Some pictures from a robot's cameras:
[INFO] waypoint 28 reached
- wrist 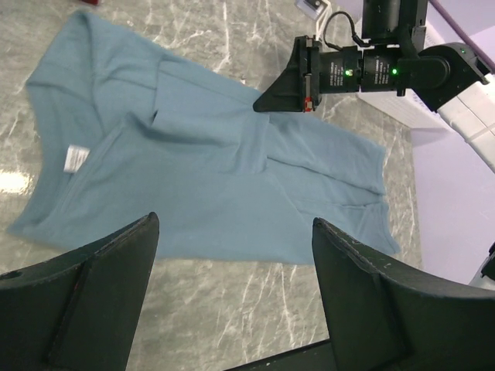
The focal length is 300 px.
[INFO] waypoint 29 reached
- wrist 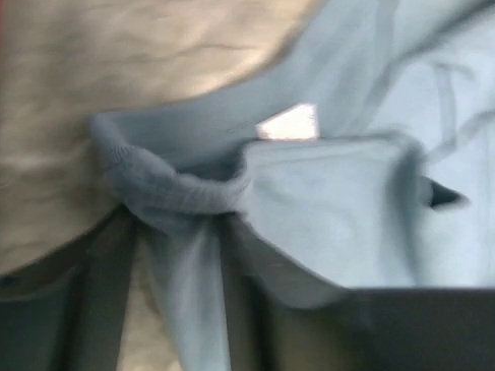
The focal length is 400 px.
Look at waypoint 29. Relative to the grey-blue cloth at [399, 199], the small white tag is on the left in the image.
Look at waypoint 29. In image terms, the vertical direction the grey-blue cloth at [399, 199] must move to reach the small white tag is up.
